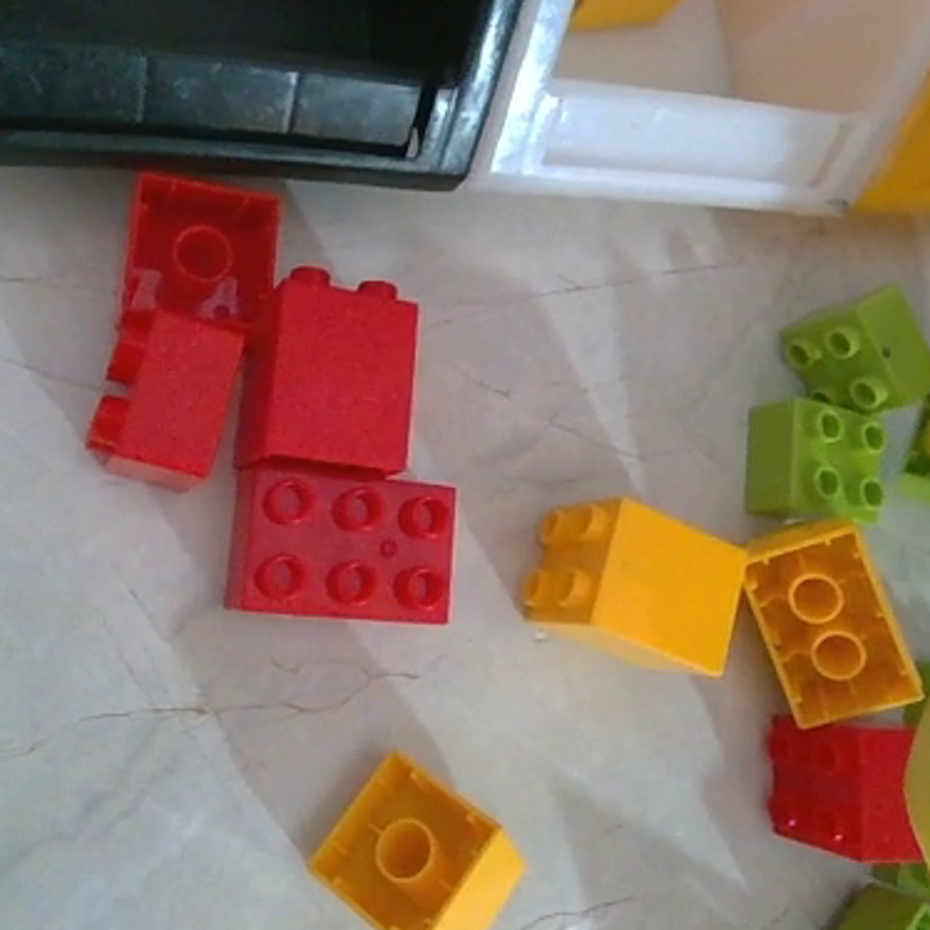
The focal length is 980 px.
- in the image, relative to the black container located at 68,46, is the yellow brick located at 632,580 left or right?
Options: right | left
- right
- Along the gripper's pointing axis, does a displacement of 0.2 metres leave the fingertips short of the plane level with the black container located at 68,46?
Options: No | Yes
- No
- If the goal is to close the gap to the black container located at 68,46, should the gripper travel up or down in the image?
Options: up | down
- up
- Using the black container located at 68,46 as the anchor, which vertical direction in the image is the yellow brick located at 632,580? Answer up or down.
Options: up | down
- down
